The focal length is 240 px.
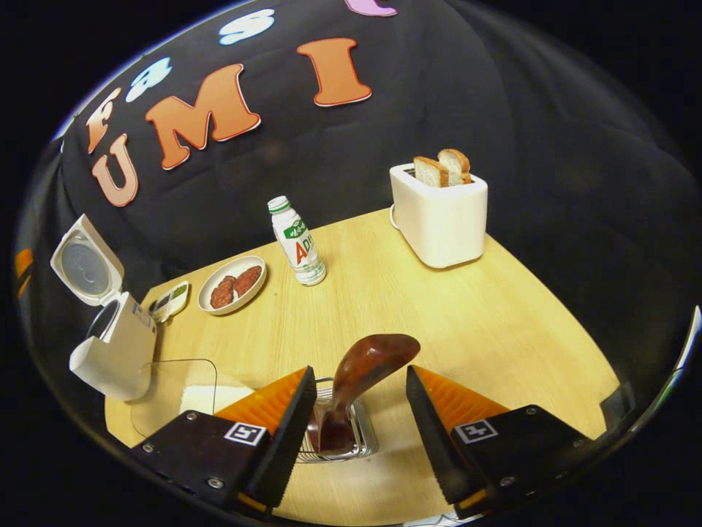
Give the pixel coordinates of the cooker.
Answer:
(110,344)

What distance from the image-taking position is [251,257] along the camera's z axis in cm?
59.8

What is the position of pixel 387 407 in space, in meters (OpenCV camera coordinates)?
(0.041, 0.191, 0.224)

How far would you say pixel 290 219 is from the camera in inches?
15.45

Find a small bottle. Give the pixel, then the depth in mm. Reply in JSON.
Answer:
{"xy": [296, 241], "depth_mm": 410}

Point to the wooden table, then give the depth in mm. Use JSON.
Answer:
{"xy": [473, 323], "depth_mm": 289}

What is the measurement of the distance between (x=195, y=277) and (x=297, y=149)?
576 millimetres

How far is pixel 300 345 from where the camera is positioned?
13.66 inches

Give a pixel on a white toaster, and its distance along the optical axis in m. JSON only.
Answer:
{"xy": [440, 212], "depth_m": 0.321}

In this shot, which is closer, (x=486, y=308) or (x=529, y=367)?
(x=529, y=367)

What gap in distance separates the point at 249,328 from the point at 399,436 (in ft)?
1.13

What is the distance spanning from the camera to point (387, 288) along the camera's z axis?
40.7 centimetres

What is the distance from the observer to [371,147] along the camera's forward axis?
1.977 ft

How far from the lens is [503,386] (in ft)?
0.64

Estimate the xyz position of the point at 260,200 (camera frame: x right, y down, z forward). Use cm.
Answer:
(-28.4, -22.3, 67.4)

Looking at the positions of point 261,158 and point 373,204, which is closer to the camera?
point 261,158

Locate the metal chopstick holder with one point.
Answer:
(363,436)

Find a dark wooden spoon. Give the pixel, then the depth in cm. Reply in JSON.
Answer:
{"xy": [363, 373], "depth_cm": 11.6}

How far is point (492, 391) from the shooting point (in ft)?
0.64

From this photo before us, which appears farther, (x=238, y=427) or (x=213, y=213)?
(x=213, y=213)

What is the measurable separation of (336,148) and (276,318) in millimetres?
528

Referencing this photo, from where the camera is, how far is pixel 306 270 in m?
0.45

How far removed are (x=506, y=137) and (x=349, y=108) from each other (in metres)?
0.54
